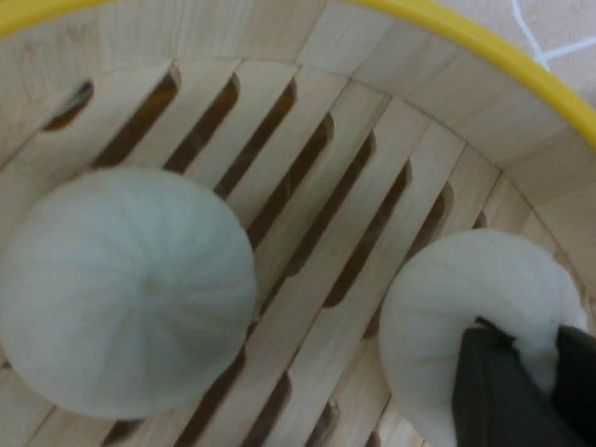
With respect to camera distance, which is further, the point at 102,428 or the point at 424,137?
the point at 424,137

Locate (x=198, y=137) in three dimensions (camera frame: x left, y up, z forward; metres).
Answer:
(0.027, 0.023, 0.153)

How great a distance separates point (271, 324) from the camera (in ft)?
0.48

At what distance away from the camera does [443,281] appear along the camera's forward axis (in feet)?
0.42

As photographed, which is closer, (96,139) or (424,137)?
(96,139)

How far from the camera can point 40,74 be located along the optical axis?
124mm

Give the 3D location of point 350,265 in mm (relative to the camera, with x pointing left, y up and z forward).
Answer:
(-15, -12, 157)

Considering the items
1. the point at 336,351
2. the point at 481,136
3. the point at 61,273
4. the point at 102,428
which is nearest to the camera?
the point at 61,273

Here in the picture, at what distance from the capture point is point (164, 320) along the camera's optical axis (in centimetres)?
10.7

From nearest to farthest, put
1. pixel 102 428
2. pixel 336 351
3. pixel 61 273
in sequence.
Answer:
pixel 61 273, pixel 102 428, pixel 336 351

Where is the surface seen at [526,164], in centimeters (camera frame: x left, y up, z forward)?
(-6.8, 1.8, 16.8)

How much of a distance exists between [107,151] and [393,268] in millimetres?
83

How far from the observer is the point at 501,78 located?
0.494 ft

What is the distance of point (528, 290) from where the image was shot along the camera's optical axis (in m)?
0.12

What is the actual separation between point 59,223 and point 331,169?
7.9 centimetres

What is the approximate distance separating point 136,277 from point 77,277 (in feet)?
0.03

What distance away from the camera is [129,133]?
0.15m

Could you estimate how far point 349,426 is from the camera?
0.14 metres

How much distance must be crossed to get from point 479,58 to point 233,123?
6.8 centimetres

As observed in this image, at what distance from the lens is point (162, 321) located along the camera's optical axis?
107 mm

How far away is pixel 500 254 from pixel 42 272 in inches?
3.81

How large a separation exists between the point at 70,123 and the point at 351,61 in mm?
77
